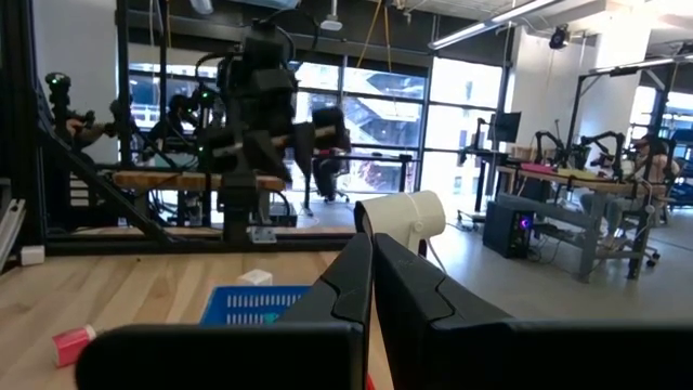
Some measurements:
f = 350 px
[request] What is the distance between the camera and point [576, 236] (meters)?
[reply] 3.05 meters
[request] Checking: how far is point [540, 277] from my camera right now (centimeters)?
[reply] 283 centimeters
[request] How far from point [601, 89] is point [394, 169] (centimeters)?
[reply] 242 centimeters
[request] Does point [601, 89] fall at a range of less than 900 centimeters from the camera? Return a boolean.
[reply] true
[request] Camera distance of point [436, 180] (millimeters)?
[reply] 4764 millimeters
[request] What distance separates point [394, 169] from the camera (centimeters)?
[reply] 458 centimeters
